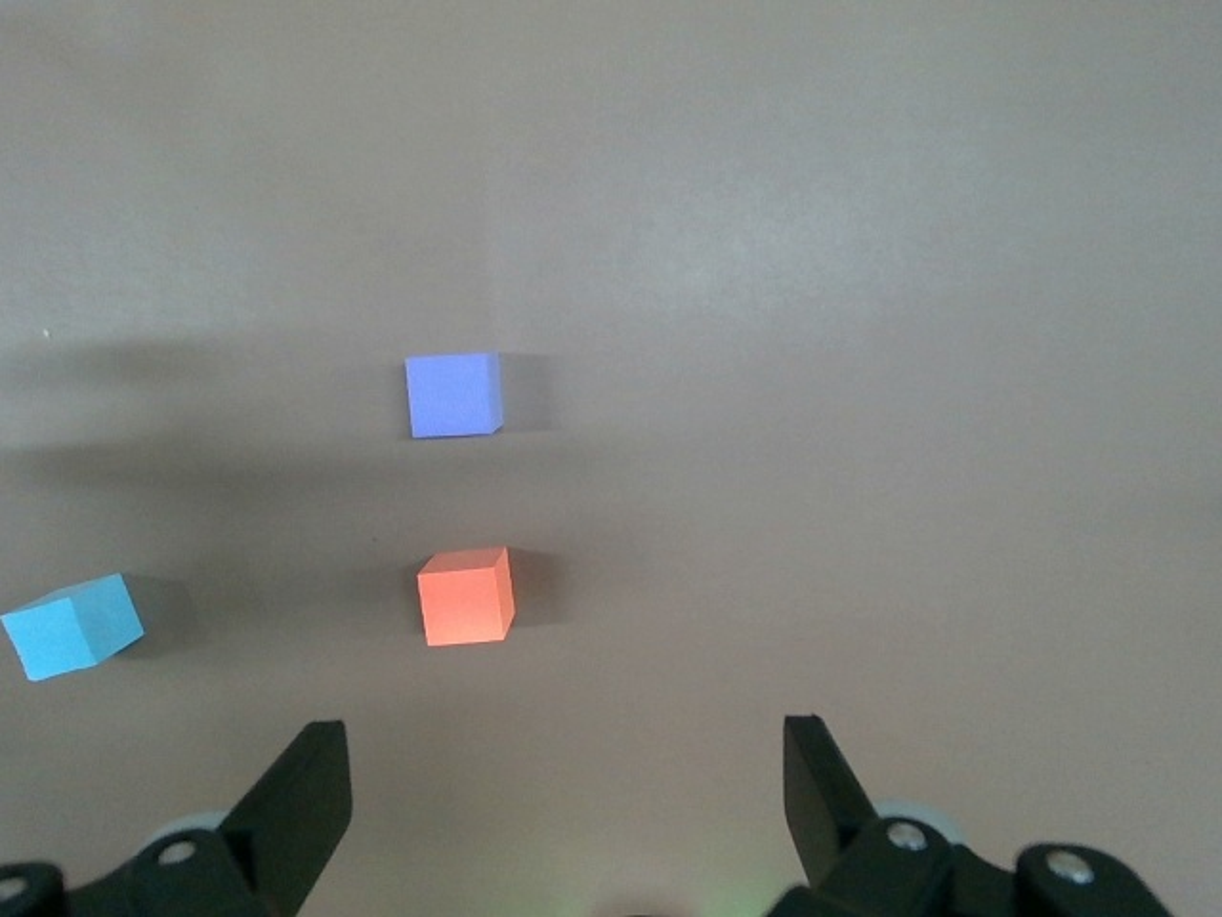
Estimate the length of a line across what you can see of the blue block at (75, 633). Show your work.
True span: about 6.4 cm
Opposite edges: (58, 590), (88, 665)
Span in the image = sqrt((88 - 58)^2 + (665 - 590)^2) = 81 px
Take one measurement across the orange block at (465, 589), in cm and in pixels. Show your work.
True span: about 7.6 cm
Opposite edges: (462, 550), (471, 642)
Span in the image = sqrt((471 - 462)^2 + (642 - 550)^2) = 92 px
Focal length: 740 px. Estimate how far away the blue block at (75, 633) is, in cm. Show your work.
Distance from the camera = focal length * true span / span in the image = 740 * 6.4 / 81 = 58.5 cm
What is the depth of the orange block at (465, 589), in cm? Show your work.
Distance from the camera = focal length * true span / span in the image = 740 * 7.6 / 92 = 61.1 cm
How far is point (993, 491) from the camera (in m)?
0.621
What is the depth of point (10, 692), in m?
0.674
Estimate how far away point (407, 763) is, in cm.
67.8
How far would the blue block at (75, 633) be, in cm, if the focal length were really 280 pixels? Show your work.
Distance from the camera = focal length * true span / span in the image = 280 * 6.4 / 81 = 22.1 cm
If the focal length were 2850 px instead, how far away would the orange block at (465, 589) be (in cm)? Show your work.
Distance from the camera = focal length * true span / span in the image = 2850 * 7.6 / 92 = 235.4 cm
